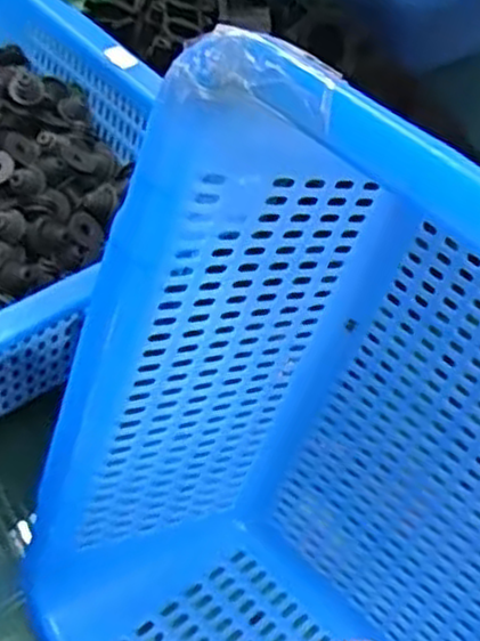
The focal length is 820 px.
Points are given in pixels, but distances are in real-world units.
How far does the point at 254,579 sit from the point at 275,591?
0.012 metres

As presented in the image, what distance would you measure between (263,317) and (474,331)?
0.292ft

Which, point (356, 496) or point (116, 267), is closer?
point (116, 267)

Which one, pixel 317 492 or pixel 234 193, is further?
pixel 317 492

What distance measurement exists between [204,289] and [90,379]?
57mm

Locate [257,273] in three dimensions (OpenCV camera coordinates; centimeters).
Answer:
(0.7, -1.9, 33.3)

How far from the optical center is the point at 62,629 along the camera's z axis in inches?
15.29

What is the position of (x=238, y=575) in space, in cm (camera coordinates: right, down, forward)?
(0.0, 13.3, 42.8)

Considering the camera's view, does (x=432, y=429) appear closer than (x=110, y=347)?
No

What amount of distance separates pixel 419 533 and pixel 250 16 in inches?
15.77

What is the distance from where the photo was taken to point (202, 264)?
31.1 centimetres

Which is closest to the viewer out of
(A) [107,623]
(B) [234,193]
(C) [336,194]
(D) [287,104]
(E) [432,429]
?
(D) [287,104]

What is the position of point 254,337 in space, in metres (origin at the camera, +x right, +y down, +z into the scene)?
(0.007, 0.007, 0.358)

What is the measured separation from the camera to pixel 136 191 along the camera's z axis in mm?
285

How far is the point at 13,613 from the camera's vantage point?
41.1 cm

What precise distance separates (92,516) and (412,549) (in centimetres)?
14.9

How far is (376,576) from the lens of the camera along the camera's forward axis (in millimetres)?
404

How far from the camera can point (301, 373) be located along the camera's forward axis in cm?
39.2

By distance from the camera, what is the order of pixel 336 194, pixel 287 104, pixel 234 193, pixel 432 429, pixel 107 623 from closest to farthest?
pixel 287 104
pixel 234 193
pixel 336 194
pixel 432 429
pixel 107 623

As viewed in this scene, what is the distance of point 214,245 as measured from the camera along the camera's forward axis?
1.012 feet

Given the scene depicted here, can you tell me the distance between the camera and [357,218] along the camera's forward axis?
0.343m

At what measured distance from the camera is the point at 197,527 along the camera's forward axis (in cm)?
43.7
